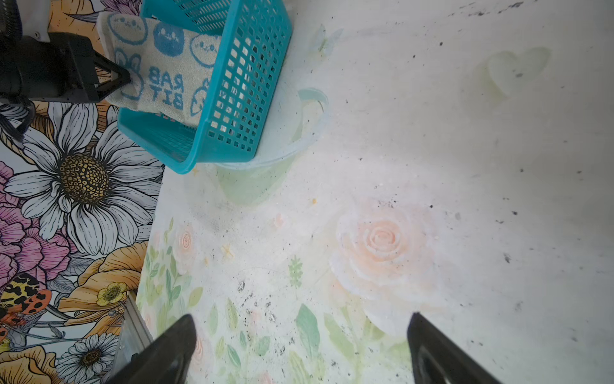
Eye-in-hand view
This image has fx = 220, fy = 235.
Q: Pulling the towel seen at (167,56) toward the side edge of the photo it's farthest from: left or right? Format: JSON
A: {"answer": "right"}
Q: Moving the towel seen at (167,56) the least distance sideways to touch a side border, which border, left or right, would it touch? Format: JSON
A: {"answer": "left"}
